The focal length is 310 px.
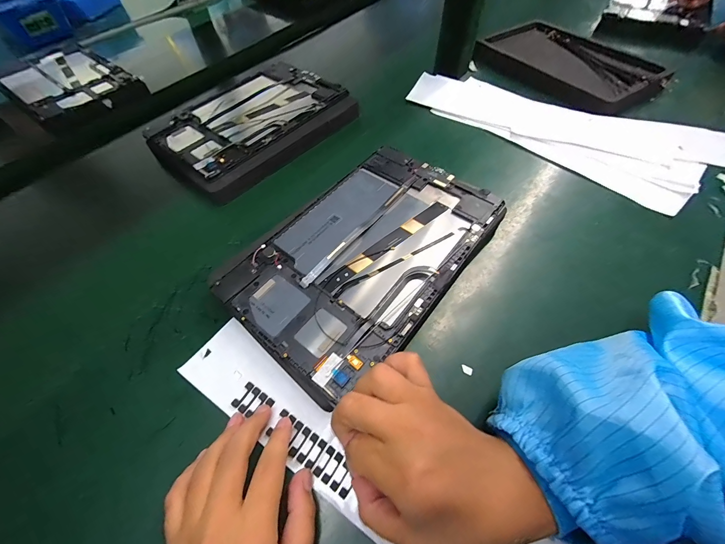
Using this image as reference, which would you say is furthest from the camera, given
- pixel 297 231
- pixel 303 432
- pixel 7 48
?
pixel 7 48

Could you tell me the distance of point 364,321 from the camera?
9.14 inches

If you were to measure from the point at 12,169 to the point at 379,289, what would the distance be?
0.672m

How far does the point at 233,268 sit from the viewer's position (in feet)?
0.863

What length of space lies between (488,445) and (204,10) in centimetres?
98.6

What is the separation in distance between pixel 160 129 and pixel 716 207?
636 millimetres

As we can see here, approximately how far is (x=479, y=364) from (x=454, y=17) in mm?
444

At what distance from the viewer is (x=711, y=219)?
0.305 metres

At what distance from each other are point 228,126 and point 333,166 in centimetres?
15.0

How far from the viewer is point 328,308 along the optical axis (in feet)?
0.782

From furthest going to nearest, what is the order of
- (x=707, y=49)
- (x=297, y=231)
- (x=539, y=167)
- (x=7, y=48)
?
(x=7, y=48), (x=707, y=49), (x=539, y=167), (x=297, y=231)

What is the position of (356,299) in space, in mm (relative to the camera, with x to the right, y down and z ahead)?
(-5, 22, 242)

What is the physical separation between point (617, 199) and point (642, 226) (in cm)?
3.9

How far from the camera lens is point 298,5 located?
0.638 meters

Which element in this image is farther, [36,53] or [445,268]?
[36,53]

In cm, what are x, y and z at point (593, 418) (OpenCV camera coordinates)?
(10.9, 6.9, 14.4)

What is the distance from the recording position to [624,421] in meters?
0.137

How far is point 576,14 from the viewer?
60.9cm

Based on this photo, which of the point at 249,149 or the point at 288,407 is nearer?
the point at 288,407

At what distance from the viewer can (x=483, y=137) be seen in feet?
1.279

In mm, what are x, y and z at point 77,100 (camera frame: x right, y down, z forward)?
(-426, -257, 456)

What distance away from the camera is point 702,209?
0.314 metres

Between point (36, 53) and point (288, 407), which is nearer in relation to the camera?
point (288, 407)
